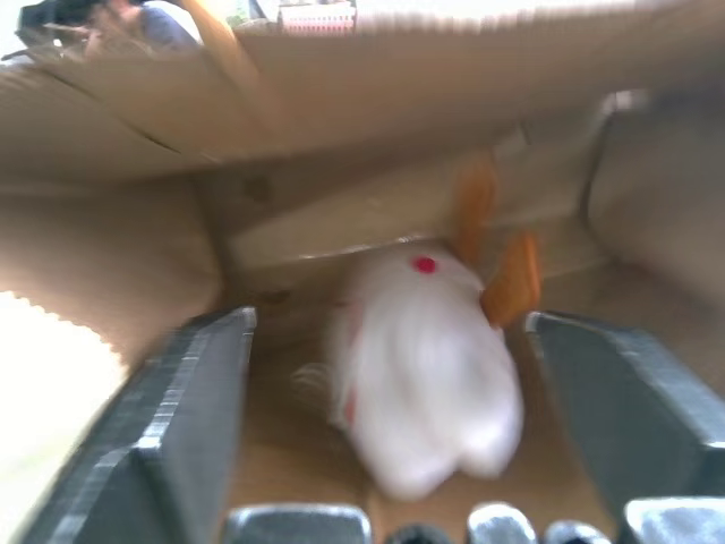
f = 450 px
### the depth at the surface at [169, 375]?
about 6.5 centimetres

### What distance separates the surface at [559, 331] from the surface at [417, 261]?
about 10.3 centimetres

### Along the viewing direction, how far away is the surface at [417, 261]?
about 19.4 centimetres

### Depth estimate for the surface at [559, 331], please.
about 9.3 centimetres

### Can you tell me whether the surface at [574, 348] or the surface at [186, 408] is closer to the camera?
the surface at [186, 408]

